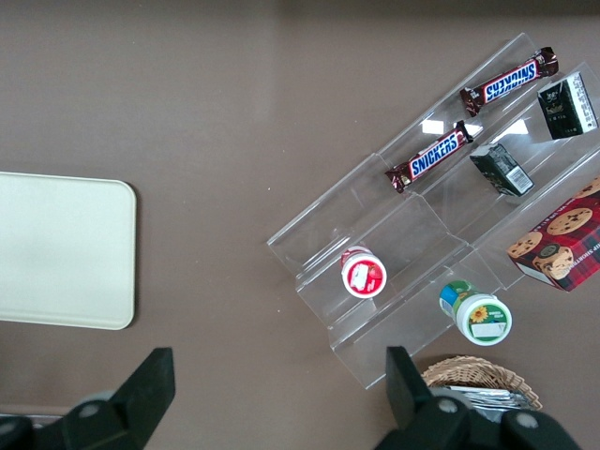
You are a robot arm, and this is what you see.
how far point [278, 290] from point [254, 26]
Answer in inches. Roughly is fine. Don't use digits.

Sixteen inches.

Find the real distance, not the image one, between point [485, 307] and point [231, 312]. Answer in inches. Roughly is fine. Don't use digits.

Sixteen inches.

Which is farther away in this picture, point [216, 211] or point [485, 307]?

Point [216, 211].

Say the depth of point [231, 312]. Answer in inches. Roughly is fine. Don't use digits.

Twenty-five inches.

